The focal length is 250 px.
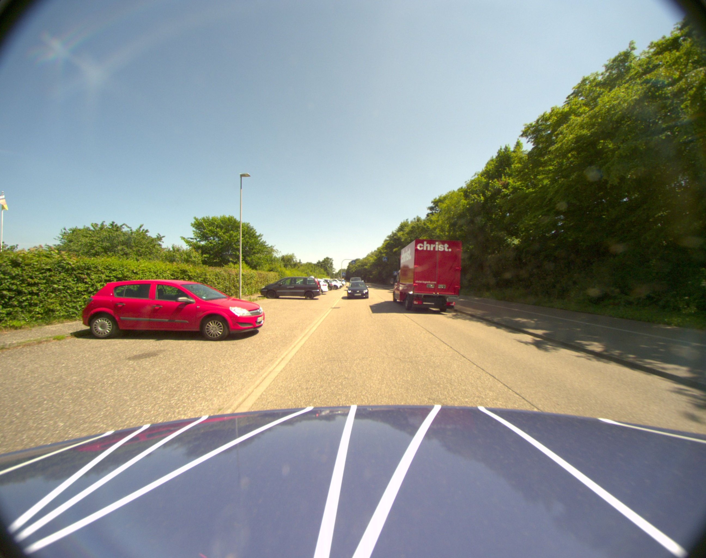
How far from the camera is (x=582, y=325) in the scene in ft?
29.8

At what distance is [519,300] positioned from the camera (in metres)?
15.1

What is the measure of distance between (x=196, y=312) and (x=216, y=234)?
93.3ft

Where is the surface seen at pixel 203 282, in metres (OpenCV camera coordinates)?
(-8.30, 0.02, 13.66)

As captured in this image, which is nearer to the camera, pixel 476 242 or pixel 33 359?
pixel 33 359

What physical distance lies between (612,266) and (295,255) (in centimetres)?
4106

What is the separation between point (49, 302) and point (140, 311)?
3468 mm

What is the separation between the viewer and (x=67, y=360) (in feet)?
16.1

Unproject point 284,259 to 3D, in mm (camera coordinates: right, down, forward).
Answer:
(-12440, -3962, 44199)

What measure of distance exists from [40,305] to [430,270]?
12.3 m

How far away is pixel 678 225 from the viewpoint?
8.10m

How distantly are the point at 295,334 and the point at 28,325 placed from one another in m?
6.76

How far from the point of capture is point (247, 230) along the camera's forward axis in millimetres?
32638

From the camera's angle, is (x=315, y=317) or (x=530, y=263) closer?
(x=315, y=317)

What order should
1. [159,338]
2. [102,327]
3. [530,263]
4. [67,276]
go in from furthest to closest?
[530,263], [67,276], [159,338], [102,327]

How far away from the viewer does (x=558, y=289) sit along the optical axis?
13.2m

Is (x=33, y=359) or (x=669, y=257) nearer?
(x=33, y=359)

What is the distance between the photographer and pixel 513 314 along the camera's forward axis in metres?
11.8

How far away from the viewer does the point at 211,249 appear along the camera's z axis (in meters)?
29.4

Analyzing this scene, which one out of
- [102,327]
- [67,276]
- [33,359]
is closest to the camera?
[33,359]

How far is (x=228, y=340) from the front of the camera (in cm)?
607

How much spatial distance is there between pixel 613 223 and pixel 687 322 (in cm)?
396

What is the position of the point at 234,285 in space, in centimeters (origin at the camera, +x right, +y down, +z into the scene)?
(-836, 28, 1732)
